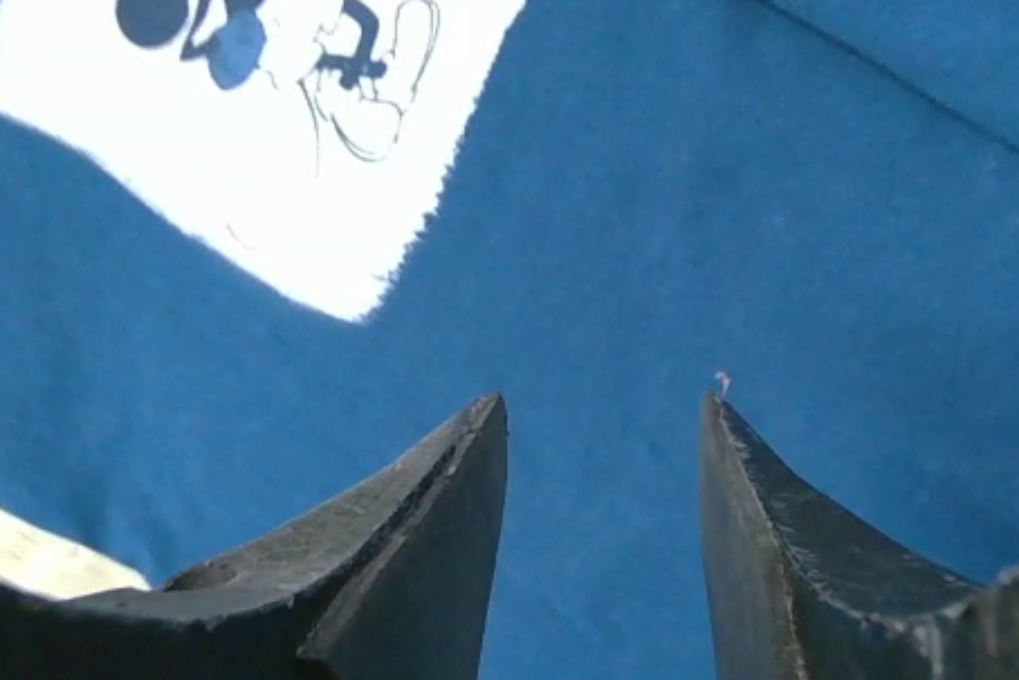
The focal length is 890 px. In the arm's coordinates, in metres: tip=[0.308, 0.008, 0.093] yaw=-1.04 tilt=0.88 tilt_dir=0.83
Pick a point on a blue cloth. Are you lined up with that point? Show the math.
Blue cloth: pixel (905, 106)
Where the gripper would land if lowered vertically: (722, 367)
Offset right in the image ≈ 0.044 m
Offset up in the image ≈ 0.063 m
Image right, in the arm's axes = (cos(yaw), sin(yaw)) = (cos(-1.04), sin(-1.04)) = (0.506, -0.862)
Image up, in the arm's axes = (-sin(yaw), cos(yaw)) = (0.862, 0.506)
Move = offset right * image right + offset up * image up = 0.044 * (0.506, -0.862) + 0.063 * (0.862, 0.506) = (0.077, -0.006) m
Goal = tip + move = (0.308, 0.008) + (0.077, -0.006) = (0.385, 0.002) m
Length of the move = sqrt(0.077^2 + (-0.006)^2) = 0.077 m
Lined up (within 0.02 m)? 0.077 >= 0.02, so no
